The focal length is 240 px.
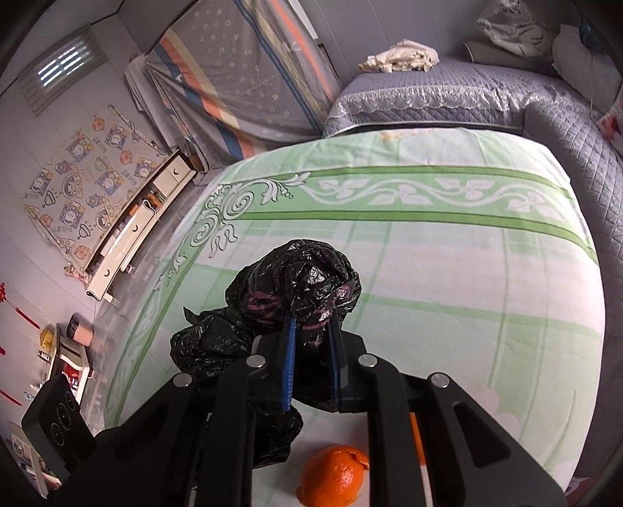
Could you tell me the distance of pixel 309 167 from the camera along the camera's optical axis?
0.39 meters

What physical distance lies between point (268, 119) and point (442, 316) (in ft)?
6.48

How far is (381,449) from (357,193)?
0.30 metres

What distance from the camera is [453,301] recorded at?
17.9 centimetres

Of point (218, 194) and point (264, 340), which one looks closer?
point (264, 340)

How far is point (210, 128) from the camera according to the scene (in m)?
1.98

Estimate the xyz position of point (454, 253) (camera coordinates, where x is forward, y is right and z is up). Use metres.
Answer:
(0.203, 0.138, 0.000)

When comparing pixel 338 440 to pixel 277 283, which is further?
pixel 338 440

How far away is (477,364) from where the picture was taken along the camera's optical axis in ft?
0.46

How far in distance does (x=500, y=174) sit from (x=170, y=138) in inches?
121.44

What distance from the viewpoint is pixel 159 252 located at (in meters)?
2.04

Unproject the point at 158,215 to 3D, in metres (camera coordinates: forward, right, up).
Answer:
(2.286, -1.730, 0.428)

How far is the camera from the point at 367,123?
102.5cm

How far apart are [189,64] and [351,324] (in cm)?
234.7

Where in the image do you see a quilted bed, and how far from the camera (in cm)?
(448, 98), 74.2 cm

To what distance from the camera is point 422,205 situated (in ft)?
0.83

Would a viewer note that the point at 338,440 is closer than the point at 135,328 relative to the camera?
Yes

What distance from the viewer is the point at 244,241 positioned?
0.35 metres
